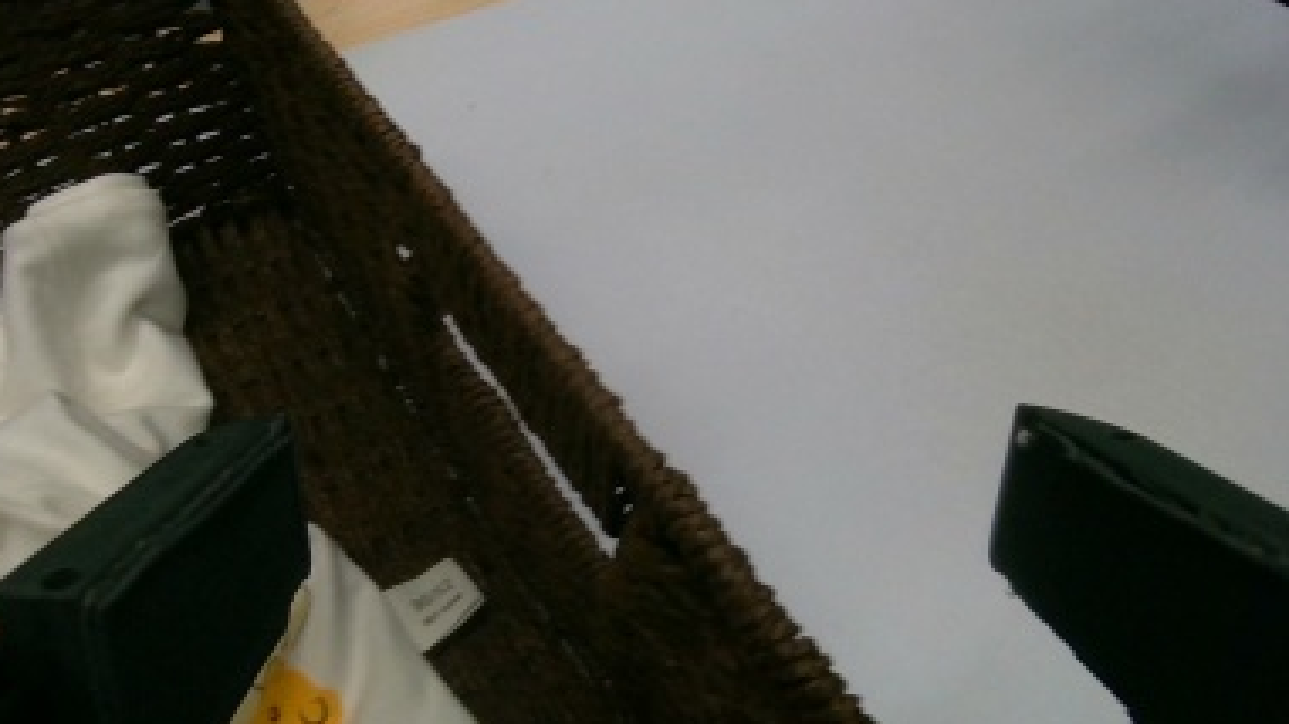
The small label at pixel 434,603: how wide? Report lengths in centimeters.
2 cm.
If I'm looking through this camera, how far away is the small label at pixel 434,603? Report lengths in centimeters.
21 cm.
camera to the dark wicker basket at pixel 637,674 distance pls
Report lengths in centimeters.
17 cm.
